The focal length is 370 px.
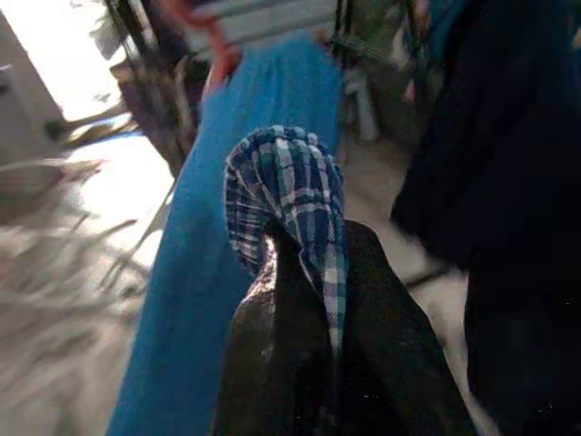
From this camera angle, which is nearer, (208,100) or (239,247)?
(239,247)

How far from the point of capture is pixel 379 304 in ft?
0.199

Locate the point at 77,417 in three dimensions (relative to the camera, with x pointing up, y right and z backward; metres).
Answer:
(-0.443, -0.481, -0.816)

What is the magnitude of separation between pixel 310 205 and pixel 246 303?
0.071 ft

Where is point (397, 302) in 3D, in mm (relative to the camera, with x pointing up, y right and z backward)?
(-14, 18, -62)

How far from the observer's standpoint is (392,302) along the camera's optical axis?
61 mm

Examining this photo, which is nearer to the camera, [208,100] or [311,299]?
[311,299]

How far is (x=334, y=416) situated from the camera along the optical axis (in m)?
0.059

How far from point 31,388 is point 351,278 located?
1.114 metres

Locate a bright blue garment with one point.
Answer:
(201,209)

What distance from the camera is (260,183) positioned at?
0.274ft

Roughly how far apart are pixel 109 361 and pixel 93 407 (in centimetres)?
10.8

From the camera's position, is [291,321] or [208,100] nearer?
[291,321]

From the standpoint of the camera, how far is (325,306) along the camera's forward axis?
6.1 centimetres

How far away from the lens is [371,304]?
0.060m

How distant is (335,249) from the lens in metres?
0.065

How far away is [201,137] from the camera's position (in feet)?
0.667
